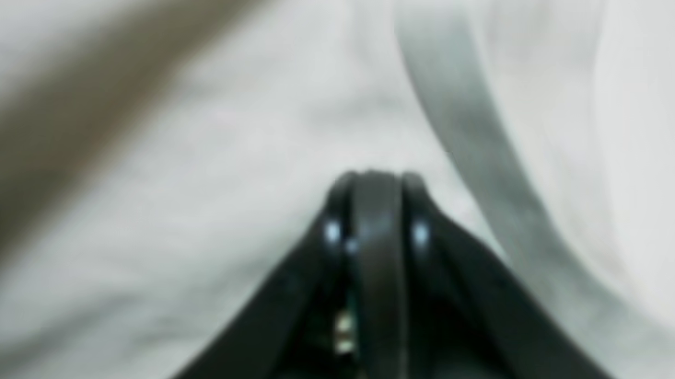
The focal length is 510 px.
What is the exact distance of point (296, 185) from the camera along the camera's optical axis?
12.3 centimetres

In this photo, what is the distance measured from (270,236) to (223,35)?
48mm

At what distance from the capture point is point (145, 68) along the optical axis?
0.126 metres

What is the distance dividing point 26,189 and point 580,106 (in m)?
0.132

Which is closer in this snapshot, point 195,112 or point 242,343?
point 242,343

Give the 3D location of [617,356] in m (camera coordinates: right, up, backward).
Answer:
(0.069, -0.041, -0.113)

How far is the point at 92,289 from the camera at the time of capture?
12.0cm

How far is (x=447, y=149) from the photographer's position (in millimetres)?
122

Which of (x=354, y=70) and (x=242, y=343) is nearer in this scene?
(x=242, y=343)

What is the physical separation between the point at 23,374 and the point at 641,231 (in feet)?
0.494

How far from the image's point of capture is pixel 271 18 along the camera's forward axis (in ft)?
0.415

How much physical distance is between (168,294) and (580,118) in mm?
107

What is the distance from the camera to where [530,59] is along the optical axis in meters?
0.123

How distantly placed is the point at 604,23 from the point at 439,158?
5.3cm

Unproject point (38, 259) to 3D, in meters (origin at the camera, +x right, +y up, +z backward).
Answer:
(-0.067, -0.017, -0.122)

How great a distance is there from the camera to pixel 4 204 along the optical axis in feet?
0.405

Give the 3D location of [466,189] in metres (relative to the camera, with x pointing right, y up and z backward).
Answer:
(0.032, 0.000, -0.121)

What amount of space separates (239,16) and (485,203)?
73mm

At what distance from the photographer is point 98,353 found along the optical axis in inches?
4.76

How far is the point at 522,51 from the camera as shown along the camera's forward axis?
12.3 cm
